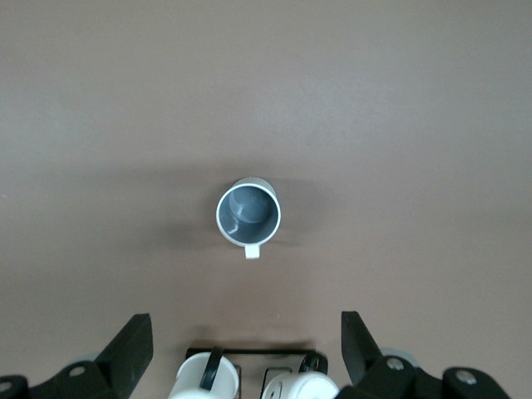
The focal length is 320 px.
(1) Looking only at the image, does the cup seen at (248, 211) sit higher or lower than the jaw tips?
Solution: higher
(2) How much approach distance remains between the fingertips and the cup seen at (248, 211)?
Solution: 0.340 m
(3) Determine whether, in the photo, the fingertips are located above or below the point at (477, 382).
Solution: above
